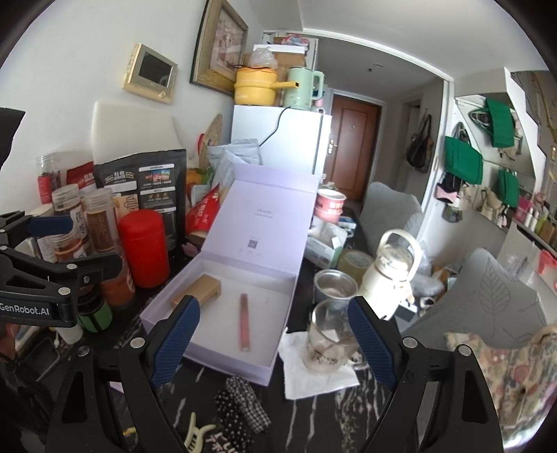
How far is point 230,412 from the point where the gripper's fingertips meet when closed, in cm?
20.8

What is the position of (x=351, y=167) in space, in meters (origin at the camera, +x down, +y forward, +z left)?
(-1.293, 3.608, -1.431)

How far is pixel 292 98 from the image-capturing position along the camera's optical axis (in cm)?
91.9

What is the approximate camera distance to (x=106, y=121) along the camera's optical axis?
356 mm

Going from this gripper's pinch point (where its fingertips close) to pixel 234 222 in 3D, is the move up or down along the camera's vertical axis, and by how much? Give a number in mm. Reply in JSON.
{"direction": "up", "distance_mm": 73}

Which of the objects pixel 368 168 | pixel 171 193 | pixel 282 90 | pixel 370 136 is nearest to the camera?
pixel 171 193

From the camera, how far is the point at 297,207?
1.679 ft

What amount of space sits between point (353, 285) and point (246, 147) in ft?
1.686

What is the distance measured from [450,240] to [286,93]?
1963mm

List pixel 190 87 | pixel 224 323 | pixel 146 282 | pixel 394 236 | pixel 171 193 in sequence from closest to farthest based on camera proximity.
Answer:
pixel 224 323, pixel 146 282, pixel 171 193, pixel 394 236, pixel 190 87

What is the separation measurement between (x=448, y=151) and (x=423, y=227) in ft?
2.465

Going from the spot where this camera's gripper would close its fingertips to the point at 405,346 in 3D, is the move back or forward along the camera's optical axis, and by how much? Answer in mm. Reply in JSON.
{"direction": "back", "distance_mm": 59}

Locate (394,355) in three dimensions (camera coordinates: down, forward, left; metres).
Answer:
(0.047, 0.067, -0.049)

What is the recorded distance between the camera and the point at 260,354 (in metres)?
0.316

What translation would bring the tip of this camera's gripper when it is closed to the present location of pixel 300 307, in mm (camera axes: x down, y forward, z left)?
(109, 303, -56)

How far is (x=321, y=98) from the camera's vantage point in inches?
36.78

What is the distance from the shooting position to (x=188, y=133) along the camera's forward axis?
2.491ft

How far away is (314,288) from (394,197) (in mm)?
589

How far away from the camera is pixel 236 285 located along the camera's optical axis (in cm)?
45.9

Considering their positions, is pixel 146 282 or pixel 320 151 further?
pixel 320 151

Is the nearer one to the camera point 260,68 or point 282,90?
point 260,68

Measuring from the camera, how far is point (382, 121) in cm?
296.3

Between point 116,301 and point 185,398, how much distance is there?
231 millimetres

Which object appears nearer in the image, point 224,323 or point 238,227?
point 224,323

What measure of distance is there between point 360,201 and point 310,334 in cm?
399.6

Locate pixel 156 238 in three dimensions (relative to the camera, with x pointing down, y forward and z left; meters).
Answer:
(0.000, 0.378, 0.232)

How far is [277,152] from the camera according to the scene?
1.031m
